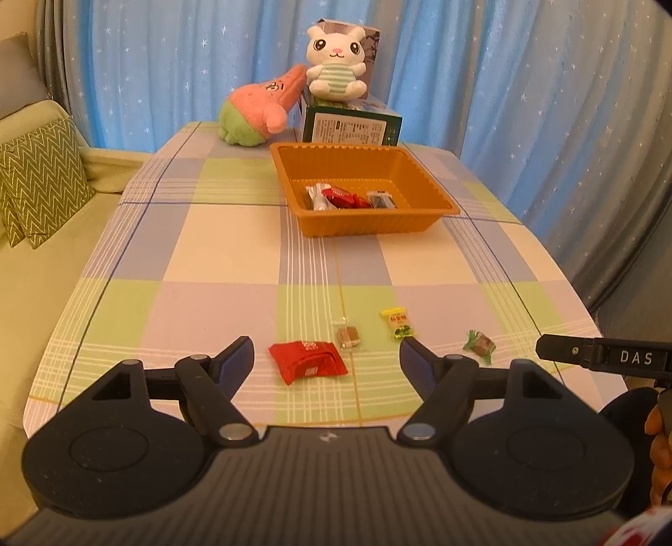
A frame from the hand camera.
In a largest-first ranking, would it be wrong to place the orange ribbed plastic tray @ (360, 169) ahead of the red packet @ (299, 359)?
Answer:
No
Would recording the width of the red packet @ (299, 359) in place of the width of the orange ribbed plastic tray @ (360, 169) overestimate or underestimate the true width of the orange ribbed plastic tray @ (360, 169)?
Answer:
Underestimate
